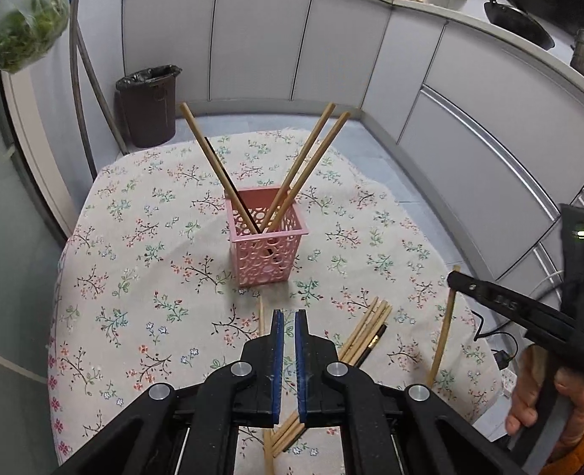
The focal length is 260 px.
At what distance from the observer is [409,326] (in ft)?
1.049

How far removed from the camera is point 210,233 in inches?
14.26

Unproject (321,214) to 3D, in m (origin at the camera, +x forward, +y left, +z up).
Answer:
(0.431, -0.048, 0.039)

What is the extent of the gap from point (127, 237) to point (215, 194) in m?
0.156

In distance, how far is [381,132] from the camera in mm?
1187

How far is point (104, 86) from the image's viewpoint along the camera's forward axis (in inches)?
25.93

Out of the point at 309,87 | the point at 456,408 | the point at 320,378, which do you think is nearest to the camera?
the point at 320,378

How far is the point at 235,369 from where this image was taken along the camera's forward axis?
76 mm

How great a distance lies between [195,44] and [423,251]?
1157 mm

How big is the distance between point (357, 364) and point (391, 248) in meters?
0.205

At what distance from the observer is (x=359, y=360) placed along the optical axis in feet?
0.912

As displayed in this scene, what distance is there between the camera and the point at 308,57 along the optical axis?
3.371ft

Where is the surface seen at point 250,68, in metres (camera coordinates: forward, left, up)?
(1.012, 0.190, 0.783)

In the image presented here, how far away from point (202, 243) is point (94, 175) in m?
0.529

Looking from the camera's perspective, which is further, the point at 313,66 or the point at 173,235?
the point at 313,66

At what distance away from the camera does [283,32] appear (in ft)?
2.955

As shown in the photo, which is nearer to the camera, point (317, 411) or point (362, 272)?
point (317, 411)
